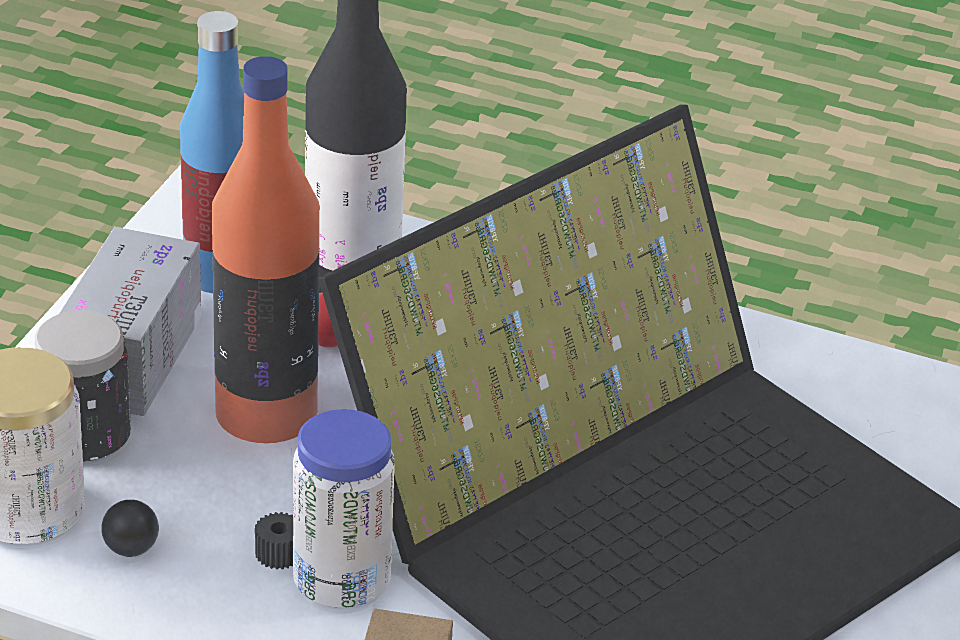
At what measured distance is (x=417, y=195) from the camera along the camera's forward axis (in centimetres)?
384.7

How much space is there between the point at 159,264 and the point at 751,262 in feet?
5.77

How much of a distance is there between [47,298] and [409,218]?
4.680 feet

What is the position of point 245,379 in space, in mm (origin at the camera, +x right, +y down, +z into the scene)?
(-170, 43, 2022)

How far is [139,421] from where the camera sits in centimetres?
206.9

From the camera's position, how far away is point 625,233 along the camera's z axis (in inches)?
80.41

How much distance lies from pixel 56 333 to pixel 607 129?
2.08 metres

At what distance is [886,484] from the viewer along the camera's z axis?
2030 mm

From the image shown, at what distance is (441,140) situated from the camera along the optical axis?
395.7 cm

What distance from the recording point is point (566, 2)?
4.27 m

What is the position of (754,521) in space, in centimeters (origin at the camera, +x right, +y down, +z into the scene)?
(19.5, 14.3, 199.0)

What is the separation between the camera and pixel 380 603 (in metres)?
1.93

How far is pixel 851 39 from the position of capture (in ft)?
13.86

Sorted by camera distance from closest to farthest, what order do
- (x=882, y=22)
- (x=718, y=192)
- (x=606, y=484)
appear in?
1. (x=606, y=484)
2. (x=718, y=192)
3. (x=882, y=22)

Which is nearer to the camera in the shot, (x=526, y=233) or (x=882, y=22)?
(x=526, y=233)

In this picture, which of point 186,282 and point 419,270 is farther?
point 186,282

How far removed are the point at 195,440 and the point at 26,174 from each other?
186.1 cm
